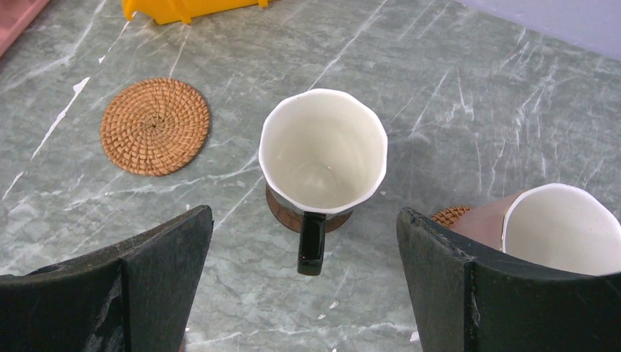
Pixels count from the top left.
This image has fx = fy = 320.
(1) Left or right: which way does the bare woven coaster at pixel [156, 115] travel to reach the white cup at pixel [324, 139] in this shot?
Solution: Right
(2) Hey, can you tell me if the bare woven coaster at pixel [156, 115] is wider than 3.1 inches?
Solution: Yes
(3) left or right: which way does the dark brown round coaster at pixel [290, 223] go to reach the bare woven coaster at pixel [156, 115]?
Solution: Left
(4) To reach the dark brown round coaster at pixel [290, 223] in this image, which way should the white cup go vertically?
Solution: Down
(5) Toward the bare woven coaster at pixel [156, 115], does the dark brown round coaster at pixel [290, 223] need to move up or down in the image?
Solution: Up
